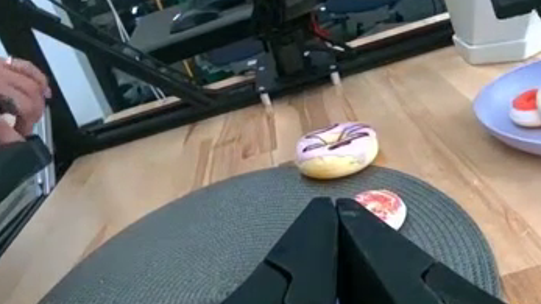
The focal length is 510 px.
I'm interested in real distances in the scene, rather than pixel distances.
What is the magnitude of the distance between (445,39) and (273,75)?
0.26 meters

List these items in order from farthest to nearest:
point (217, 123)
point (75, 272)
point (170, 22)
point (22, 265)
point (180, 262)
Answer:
point (170, 22), point (217, 123), point (22, 265), point (75, 272), point (180, 262)

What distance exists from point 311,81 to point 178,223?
0.34m

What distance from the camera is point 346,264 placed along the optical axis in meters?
0.09

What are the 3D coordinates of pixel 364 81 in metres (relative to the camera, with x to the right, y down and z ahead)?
(0.131, -0.098, 0.704)

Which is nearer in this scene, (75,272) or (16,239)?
(75,272)

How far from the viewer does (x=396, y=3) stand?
9.294 feet

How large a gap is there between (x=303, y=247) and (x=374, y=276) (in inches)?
0.52

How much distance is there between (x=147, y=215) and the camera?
532 millimetres

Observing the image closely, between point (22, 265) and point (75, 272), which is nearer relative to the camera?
point (75, 272)

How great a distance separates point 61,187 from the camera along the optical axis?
0.69 metres

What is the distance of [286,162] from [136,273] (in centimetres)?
19.2

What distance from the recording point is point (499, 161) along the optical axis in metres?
0.42

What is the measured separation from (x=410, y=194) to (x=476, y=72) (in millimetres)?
271

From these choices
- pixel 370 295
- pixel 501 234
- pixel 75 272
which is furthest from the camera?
pixel 75 272

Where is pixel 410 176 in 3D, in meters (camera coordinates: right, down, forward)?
(0.122, 0.022, 0.439)

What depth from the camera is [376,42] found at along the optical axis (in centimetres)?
78.8

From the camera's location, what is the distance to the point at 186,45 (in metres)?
1.13

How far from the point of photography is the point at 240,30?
1114 millimetres

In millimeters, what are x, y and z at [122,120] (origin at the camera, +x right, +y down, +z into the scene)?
(-236, -50, 822)

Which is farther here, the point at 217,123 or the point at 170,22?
the point at 170,22

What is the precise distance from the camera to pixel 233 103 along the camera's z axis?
763 mm

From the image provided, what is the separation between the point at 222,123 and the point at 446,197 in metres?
0.40
